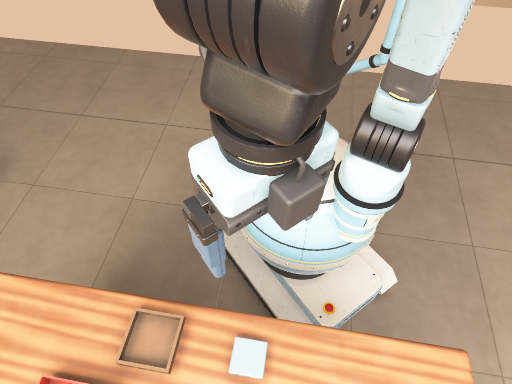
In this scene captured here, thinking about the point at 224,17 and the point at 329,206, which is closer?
the point at 224,17

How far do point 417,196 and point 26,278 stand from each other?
1.83 m

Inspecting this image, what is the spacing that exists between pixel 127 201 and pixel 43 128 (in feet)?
2.92

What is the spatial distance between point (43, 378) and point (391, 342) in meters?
0.68

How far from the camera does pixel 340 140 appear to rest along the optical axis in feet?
3.86

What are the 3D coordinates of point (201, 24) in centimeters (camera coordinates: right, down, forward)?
(-2.2, -6.7, 14.0)

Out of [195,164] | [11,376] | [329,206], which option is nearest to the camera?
[195,164]

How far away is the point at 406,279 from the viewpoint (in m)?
1.65

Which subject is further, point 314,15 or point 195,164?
point 195,164

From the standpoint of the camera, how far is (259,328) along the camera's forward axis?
0.73 meters

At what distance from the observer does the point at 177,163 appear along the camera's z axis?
208.9 centimetres

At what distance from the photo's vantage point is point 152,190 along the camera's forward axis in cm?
196.9

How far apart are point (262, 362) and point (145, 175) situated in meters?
1.56

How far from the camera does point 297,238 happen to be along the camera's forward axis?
3.537 feet

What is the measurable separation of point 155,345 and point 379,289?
3.311ft

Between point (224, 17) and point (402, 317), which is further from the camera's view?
point (402, 317)

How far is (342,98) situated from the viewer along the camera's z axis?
8.015ft

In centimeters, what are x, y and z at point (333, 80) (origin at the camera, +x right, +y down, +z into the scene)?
(3.4, -4.9, 15.3)

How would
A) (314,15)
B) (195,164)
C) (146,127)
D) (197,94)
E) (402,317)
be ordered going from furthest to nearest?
(197,94)
(146,127)
(402,317)
(195,164)
(314,15)

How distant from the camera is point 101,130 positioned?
225.8cm

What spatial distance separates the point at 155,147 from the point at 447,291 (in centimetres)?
177.1

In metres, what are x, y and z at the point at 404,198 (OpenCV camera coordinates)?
(0.823, 0.036, 1.933)

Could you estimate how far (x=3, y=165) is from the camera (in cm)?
208.2
